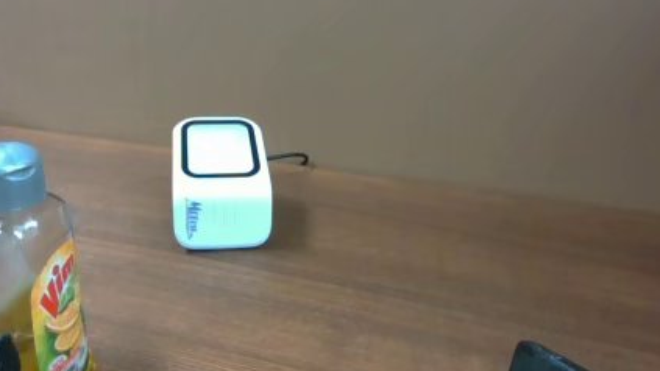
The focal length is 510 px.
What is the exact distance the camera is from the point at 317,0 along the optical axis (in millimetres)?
554

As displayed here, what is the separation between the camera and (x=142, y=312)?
0.368 metres

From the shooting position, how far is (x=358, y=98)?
596 millimetres

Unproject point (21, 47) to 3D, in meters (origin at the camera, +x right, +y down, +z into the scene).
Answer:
(-0.414, -0.186, 0.627)

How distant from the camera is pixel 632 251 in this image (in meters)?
0.524

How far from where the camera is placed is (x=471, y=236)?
0.521m

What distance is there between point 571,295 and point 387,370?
0.193m

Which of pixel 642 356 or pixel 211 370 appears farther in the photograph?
pixel 642 356

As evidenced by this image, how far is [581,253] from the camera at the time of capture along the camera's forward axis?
0.511m

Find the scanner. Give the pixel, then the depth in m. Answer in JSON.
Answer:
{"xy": [222, 181], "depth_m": 0.444}

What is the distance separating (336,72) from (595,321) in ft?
1.144

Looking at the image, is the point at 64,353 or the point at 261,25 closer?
the point at 64,353

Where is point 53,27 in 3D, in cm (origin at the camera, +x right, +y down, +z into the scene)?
(-35.6, -20.5, 60.9)

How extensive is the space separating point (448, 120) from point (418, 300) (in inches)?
9.70

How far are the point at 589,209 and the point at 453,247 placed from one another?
0.651 ft

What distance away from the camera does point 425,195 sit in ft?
1.950

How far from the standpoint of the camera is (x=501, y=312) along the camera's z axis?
0.419 metres
